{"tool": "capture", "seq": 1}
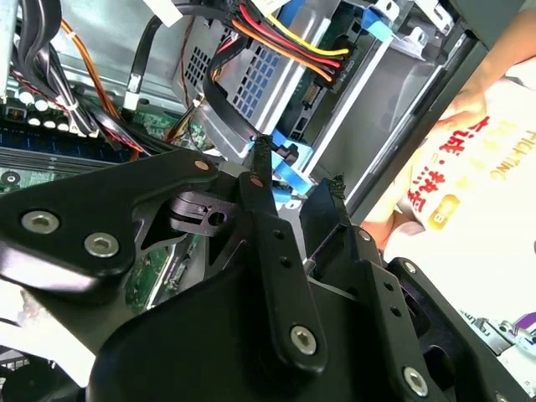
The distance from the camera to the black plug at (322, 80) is 16.9 cm.
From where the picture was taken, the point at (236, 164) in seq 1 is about 12.8 cm away.
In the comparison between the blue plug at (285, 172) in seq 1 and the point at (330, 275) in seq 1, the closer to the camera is the point at (330, 275) in seq 1.
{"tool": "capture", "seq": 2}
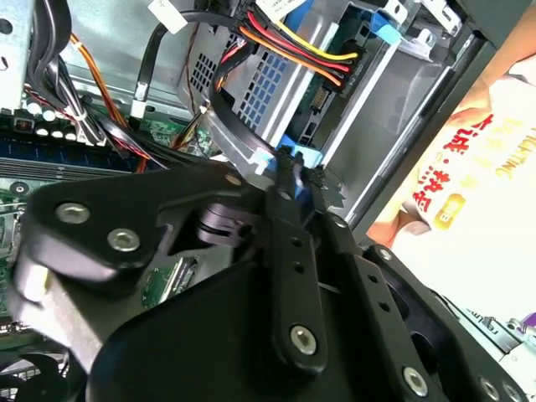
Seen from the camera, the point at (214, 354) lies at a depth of 6.1 cm.
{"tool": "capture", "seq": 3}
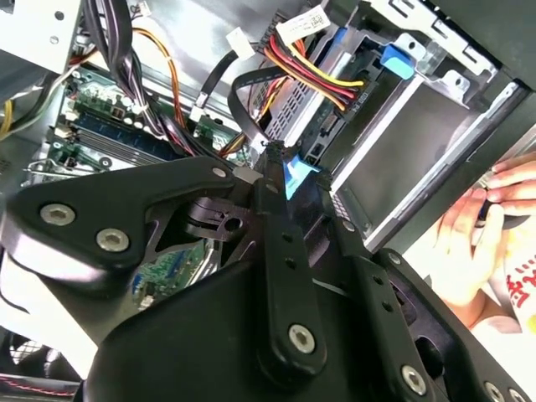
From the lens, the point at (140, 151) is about 28.9 cm away.
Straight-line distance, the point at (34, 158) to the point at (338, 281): 31.4 cm.
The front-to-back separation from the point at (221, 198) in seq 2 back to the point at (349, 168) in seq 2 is 15.9 cm.
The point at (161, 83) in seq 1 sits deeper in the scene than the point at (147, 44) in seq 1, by 6.8 cm.
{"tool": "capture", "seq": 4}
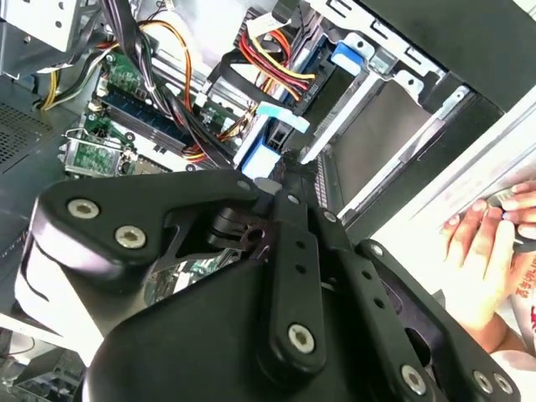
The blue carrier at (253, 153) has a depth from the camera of 22.0 cm.
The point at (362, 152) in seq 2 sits 25.7 cm from the camera.
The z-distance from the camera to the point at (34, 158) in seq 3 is 29.9 cm.
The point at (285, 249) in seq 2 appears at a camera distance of 8.7 cm.
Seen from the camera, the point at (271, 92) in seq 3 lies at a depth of 24.8 cm.
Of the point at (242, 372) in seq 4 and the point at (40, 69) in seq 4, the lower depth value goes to the point at (242, 372) in seq 4.
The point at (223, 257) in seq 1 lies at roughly 10.4 cm from the camera.
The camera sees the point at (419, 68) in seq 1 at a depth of 21.7 cm.
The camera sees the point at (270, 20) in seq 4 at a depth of 18.7 cm.
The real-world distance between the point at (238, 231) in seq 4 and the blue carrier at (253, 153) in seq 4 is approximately 11.6 cm.
